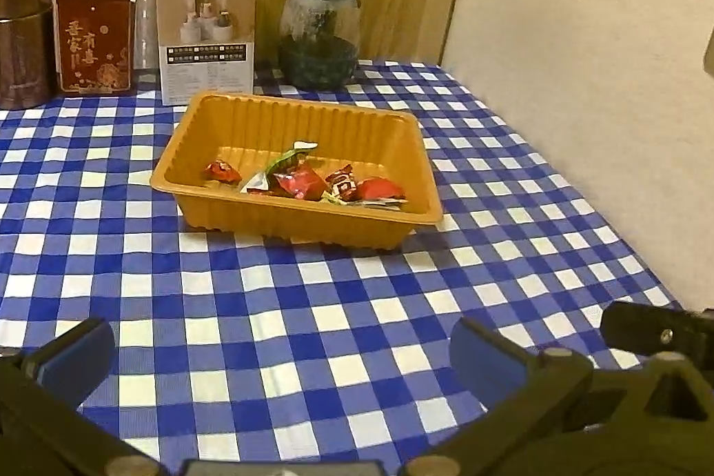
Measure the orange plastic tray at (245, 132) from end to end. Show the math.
Real span: about 27.3 cm
Endpoints: (163, 153), (435, 186)
Span in the image = sqrt((435 - 163)^2 + (186 - 153)^2) = 274 px
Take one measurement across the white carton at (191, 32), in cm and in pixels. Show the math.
Real span: about 13.2 cm
Endpoints: (158, 34), (254, 31)
Span in the image = sqrt((254 - 158)^2 + (34 - 31)^2) = 96 px
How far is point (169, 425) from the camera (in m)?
0.34
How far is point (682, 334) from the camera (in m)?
0.12
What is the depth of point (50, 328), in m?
0.39
